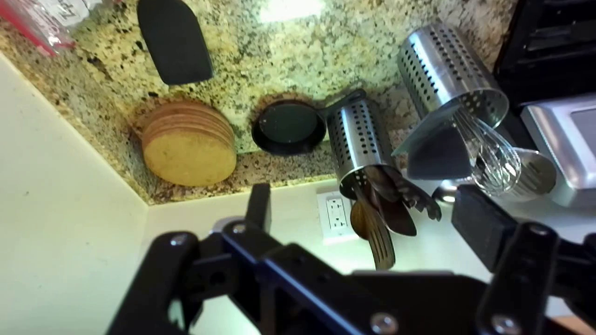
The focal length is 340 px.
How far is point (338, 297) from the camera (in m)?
0.077
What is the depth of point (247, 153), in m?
0.793
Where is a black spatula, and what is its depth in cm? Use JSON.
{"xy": [168, 23], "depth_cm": 53.9}
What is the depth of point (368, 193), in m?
0.634
